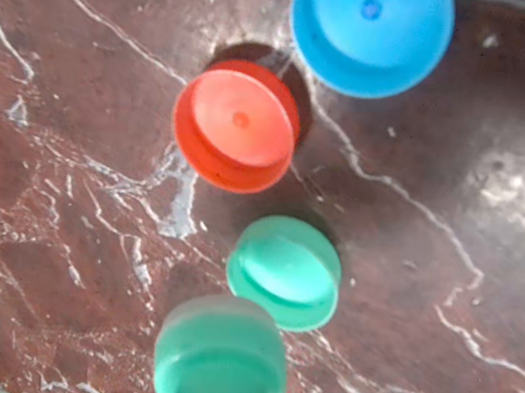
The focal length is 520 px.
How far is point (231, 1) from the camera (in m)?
0.105
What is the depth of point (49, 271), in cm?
16.7
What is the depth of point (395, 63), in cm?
9.5
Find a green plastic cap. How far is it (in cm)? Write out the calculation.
Position in the image: (284, 270)
Opposite edges: (241, 236), (336, 305)
Size in the image = sqrt((336 - 241)^2 + (305 - 236)^2) = 117 px
Real size ≈ 2.7 cm
Depth = focal length * real size / size in the image = 520 * 2.7 / 117 = 12.0 cm
